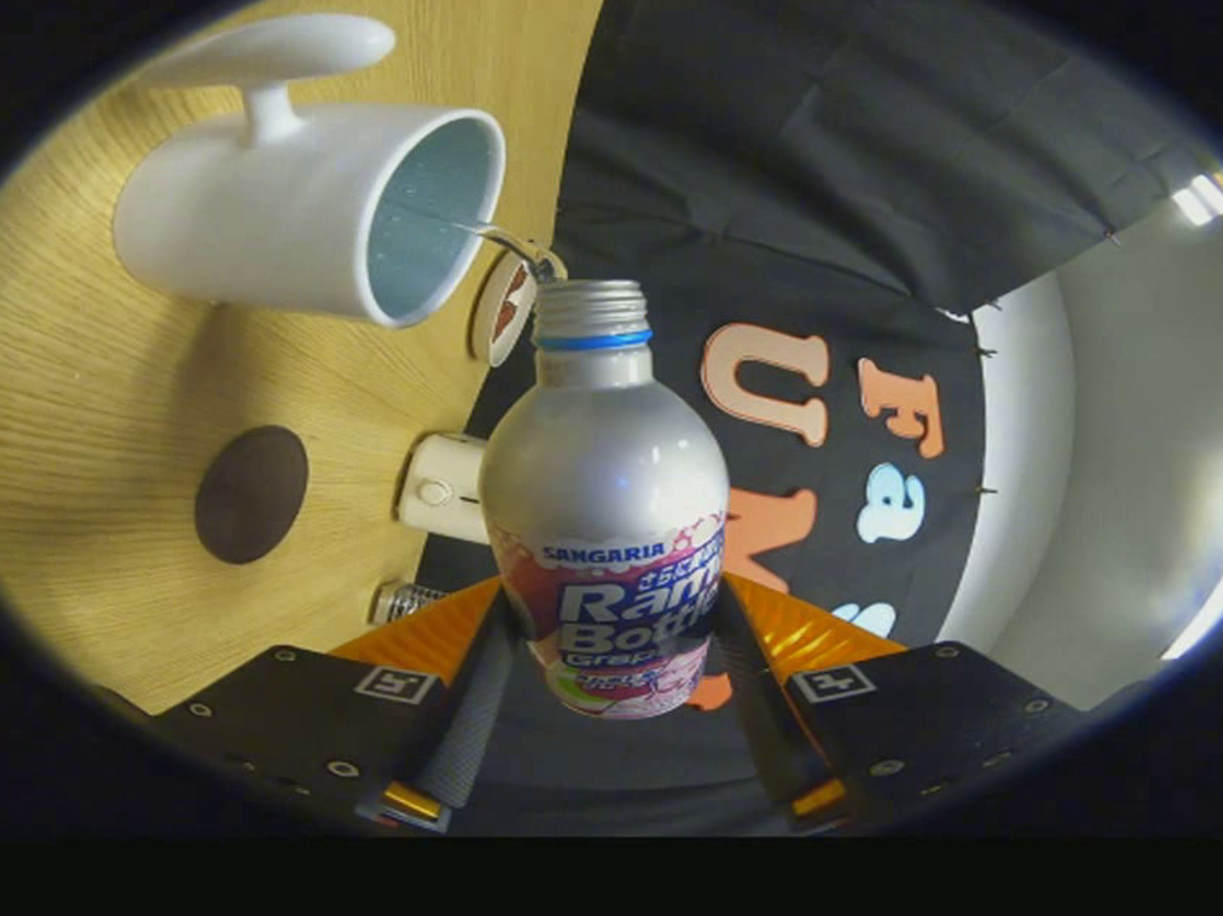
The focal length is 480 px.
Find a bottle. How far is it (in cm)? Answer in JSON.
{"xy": [600, 460], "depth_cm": 9.7}
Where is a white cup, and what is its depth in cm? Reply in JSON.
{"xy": [283, 206], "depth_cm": 7.1}
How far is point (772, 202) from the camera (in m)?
0.797
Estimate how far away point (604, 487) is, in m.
0.096
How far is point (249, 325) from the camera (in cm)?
17.2
